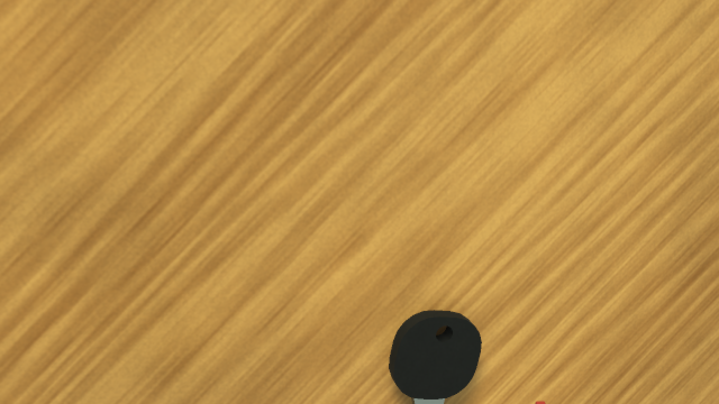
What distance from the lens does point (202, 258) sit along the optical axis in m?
0.120

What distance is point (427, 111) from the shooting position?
125 mm

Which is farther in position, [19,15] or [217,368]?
[217,368]

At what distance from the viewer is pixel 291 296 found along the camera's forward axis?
12.8 cm

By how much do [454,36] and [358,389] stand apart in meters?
0.079

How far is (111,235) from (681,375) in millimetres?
147

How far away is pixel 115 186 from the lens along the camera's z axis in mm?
112

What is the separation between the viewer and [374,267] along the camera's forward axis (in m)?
0.131

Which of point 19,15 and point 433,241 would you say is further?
point 433,241

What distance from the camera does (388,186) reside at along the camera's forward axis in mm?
127

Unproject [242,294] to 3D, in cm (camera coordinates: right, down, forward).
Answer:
(-2.4, 1.9, 12.5)

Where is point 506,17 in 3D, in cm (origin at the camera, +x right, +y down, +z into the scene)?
(2.9, -3.7, 12.4)

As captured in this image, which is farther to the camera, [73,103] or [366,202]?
[366,202]

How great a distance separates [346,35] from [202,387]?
77 millimetres

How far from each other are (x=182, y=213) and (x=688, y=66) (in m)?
0.115

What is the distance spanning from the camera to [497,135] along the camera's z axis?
131 mm

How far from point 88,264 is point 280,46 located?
54 millimetres

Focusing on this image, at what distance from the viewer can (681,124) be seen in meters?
0.143

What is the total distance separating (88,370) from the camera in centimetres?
12.0

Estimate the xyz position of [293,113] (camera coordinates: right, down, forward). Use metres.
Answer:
(-0.013, -0.017, 0.118)
